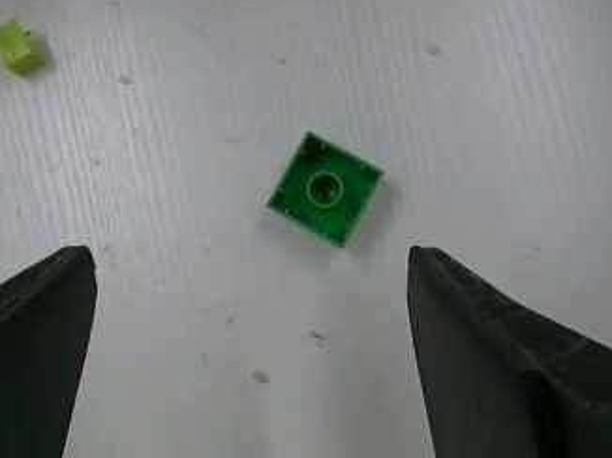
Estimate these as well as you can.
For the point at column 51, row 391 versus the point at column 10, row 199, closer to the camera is the point at column 51, row 391.
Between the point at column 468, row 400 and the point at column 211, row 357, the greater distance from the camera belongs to the point at column 211, row 357.
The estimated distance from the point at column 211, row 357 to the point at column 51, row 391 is seventeen centimetres.
